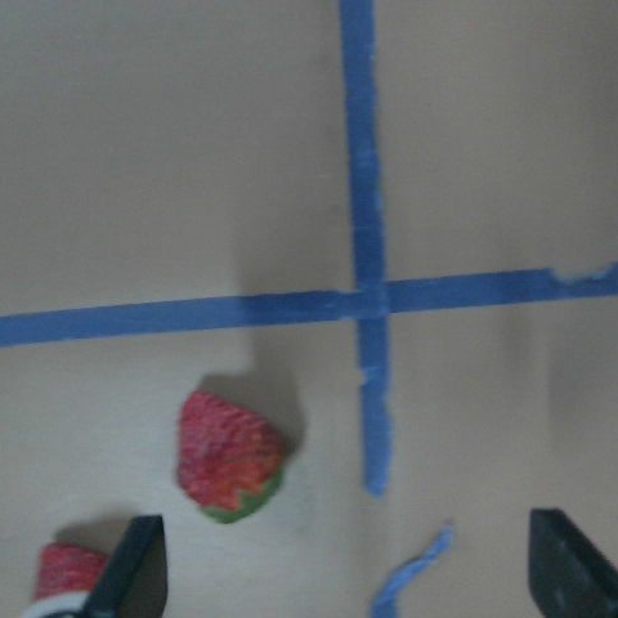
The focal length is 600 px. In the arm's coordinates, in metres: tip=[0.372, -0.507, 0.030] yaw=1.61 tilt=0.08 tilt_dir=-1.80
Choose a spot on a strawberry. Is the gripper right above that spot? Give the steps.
Strawberry: pixel (232, 451)
Where the gripper would land: (344, 480)
Error right in the image: about -0.033 m
Error up in the image: about 0.015 m
Image right, in the arm's axes = (cos(yaw), sin(yaw)) = (cos(1.61), sin(1.61)) = (-0.039, 0.999)
Image up, in the arm's axes = (-sin(yaw), cos(yaw)) = (-0.999, -0.039)
Move = error right * image right + error up * image up = -0.033 * (-0.039, 0.999) + 0.015 * (-0.999, -0.039) = (-0.014, -0.034) m
Target = tip + move = (0.372, -0.507) + (-0.014, -0.034) = (0.358, -0.541) m
Length of the move = sqrt((-0.014)^2 + (-0.034)^2) = 0.037 m
Lined up (within 0.02 m)? 0.037 >= 0.02, so no
